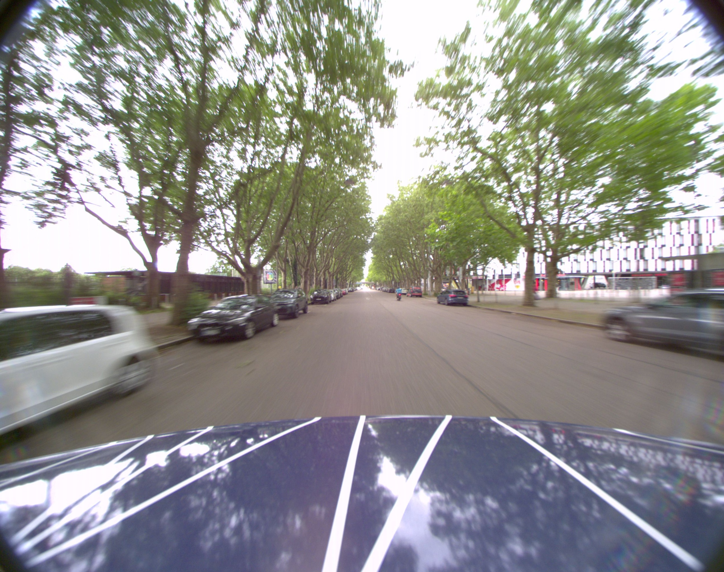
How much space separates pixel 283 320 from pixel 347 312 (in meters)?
4.89

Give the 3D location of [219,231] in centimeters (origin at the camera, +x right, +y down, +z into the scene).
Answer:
(-1578, -628, 2782)

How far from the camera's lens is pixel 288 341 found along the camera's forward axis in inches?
329

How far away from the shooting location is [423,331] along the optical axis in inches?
370

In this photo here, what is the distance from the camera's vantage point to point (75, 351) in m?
3.46

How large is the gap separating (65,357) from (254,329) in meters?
5.69

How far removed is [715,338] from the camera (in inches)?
206

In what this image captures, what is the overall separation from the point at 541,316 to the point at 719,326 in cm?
900

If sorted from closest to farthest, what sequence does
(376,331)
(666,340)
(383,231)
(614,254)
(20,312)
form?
(666,340) → (376,331) → (20,312) → (383,231) → (614,254)

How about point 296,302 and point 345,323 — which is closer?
point 345,323

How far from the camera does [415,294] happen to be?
130 feet

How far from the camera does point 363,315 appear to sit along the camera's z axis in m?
14.8

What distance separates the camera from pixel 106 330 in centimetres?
384

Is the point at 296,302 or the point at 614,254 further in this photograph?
the point at 614,254

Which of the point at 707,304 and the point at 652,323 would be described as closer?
the point at 707,304

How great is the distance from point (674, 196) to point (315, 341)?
25.3m

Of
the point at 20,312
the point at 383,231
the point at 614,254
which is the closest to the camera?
the point at 20,312

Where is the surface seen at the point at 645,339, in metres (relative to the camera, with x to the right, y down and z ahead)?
(7.25, 1.31, 6.53)

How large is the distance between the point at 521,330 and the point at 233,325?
33.8 ft

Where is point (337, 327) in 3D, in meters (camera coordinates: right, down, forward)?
(-1.10, 1.64, 10.77)

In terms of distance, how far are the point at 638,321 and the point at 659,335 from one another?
23.3 inches

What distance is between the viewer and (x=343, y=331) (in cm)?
980

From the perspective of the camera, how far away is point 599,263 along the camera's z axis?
6741cm
